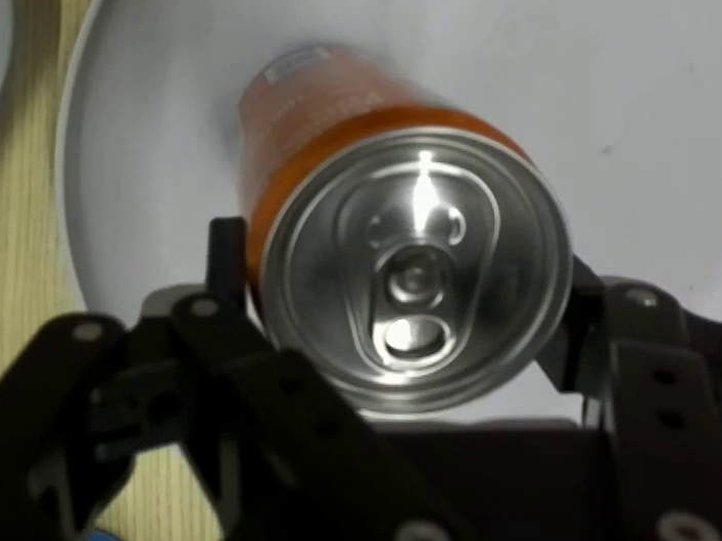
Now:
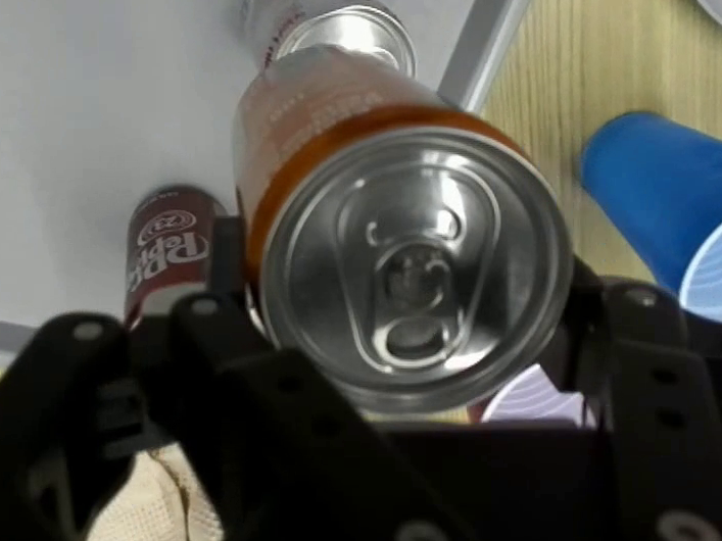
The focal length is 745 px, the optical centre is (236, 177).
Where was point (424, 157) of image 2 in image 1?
moved
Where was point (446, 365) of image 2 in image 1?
moved
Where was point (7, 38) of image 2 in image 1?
out of view
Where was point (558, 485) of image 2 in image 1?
on the gripper
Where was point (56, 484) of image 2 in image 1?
on the gripper
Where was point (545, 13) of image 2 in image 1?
out of view
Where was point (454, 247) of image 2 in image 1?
moved
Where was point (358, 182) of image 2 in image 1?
moved
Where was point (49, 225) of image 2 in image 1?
out of view
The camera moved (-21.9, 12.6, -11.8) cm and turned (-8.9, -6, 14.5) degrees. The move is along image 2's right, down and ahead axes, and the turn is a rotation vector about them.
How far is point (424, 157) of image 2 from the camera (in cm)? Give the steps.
In image 1: it moved, so can't triangulate
Depth ≈ 13.2 cm
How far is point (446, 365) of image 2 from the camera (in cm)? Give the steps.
In image 1: it moved, so can't triangulate
Depth ≈ 14.2 cm
